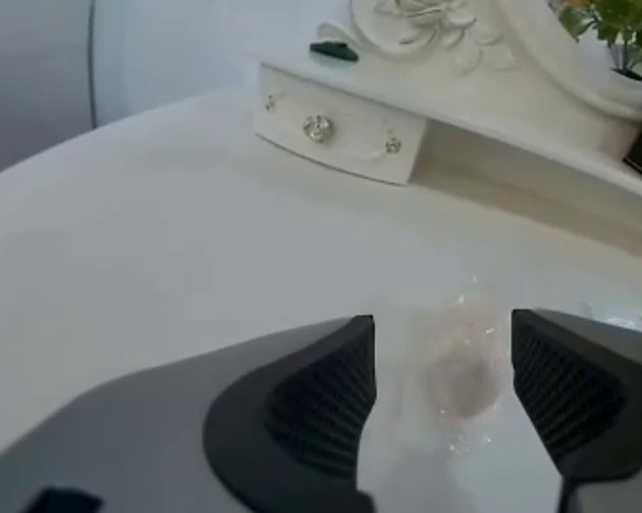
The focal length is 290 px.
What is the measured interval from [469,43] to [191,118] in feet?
1.081

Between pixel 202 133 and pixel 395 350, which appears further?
pixel 202 133

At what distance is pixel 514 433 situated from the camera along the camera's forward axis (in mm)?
115

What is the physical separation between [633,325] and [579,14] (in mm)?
415

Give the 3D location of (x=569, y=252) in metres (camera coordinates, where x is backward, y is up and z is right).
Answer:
(-0.215, -0.010, 0.234)

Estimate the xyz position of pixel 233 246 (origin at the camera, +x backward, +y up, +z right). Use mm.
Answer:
(-194, 5, -55)

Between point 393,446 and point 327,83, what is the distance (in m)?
0.245

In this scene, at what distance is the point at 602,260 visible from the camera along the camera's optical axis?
8.19 inches

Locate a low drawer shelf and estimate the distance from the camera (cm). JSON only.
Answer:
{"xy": [339, 131], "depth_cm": 24.7}

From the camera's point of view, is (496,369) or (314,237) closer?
(496,369)

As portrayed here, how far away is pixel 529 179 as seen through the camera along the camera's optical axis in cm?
29.4

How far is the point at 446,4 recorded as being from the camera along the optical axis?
0.705ft

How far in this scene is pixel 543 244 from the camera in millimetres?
221

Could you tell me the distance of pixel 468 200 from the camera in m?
0.267

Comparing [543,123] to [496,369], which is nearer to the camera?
[496,369]

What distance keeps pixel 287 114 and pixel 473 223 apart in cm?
20.4

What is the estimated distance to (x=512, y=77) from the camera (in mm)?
233

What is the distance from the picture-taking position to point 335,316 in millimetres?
165
